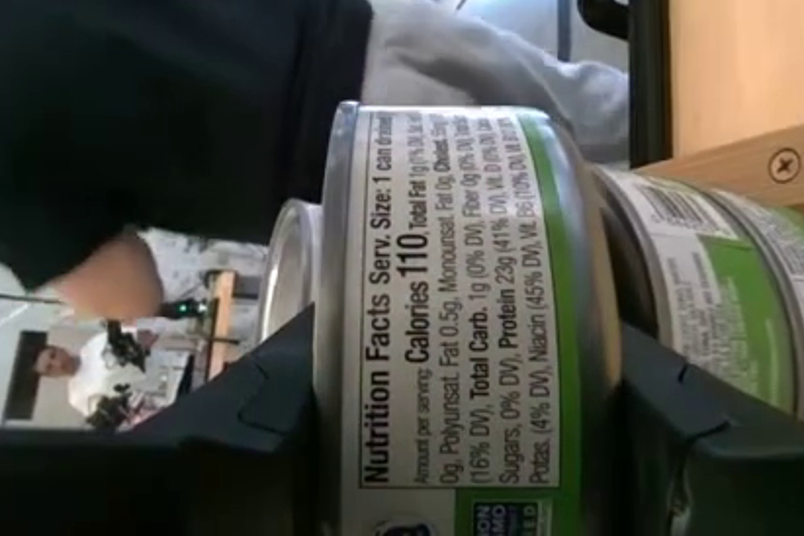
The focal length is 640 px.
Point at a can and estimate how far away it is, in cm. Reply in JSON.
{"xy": [468, 353], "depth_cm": 6.9}
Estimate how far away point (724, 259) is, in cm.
11.3
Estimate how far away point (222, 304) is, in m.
2.783
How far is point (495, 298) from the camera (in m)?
0.071
